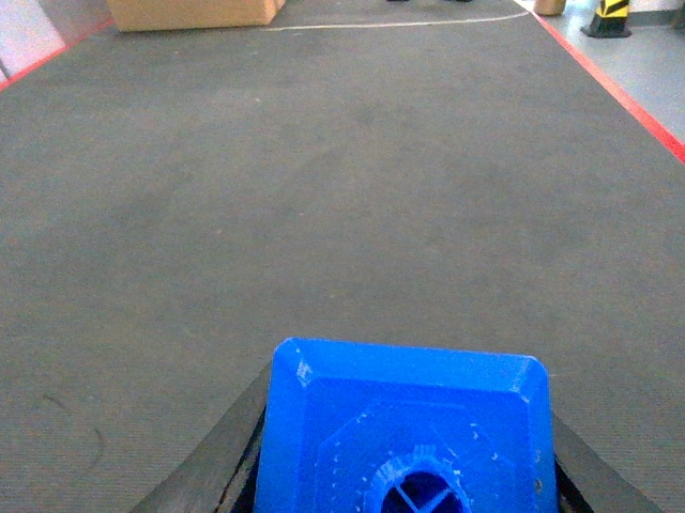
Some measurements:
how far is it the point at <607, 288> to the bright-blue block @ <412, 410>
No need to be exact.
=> ~43 cm
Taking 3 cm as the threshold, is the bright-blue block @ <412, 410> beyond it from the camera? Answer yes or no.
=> Yes
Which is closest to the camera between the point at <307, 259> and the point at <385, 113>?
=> The point at <307, 259>
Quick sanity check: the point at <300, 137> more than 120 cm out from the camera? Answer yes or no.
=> No
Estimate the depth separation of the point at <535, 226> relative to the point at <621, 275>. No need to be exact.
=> ~7 cm
